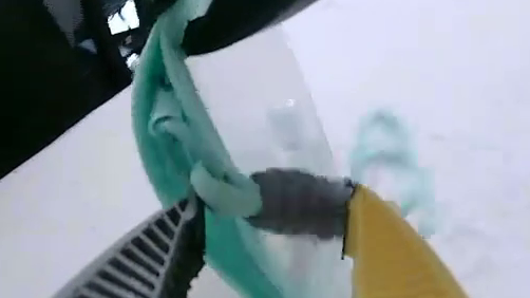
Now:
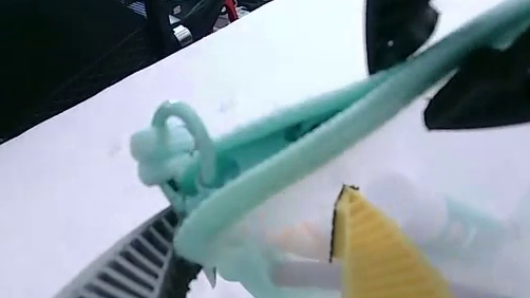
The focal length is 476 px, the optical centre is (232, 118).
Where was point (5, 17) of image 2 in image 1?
out of view
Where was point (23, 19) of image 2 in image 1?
out of view
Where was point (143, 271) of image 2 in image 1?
on the gripper
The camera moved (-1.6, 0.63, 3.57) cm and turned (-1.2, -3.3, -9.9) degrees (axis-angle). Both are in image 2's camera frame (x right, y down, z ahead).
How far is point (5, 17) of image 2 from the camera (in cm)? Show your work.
Match in image 1: out of view, so can't triangulate
Depth by eye ≈ 67.1 cm
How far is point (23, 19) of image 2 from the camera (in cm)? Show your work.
Match in image 1: out of view, so can't triangulate
Depth by eye ≈ 69.0 cm
